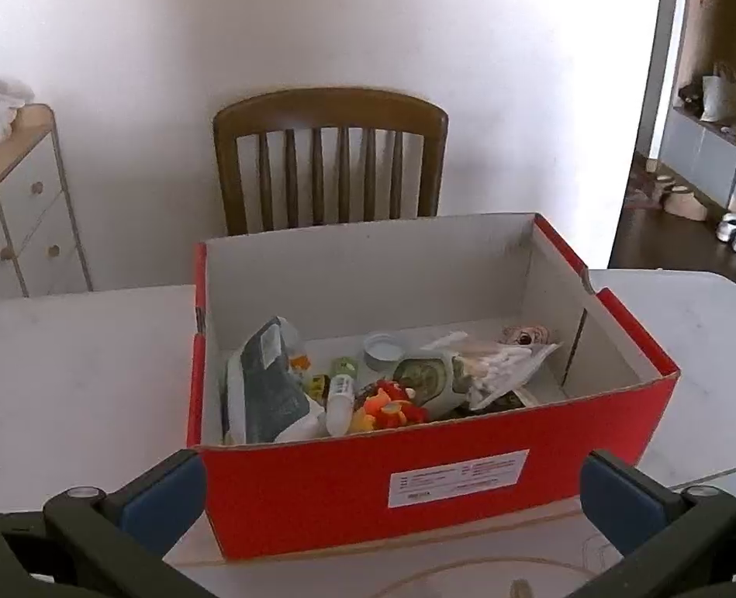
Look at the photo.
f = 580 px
### distance camera the spot at pixel (298, 429)
[m]
0.347

### Tell me the distance from the viewpoint to the spot at pixel (482, 195). [m]
1.285

### Estimate, in the real 3D scene, the distance from the spot at pixel (441, 299) to the spot at pixel (236, 142). [m]
0.732

### The spot at pixel (236, 142): more than 2.4m from the lens or not? Answer yes or no.
no

### Tell me the distance from the viewpoint to the spot at pixel (596, 126). [m]
1.220

### How much farther than the spot at pixel (441, 299) is the spot at pixel (181, 173) from the camera? [m]
0.645

### Give the 3D distance separating the spot at pixel (298, 429) and the spot at pixel (596, 126). [m]
1.143

### Could you check if the spot at pixel (538, 488) is closer to the camera than 0.2m? Answer yes or no.
no

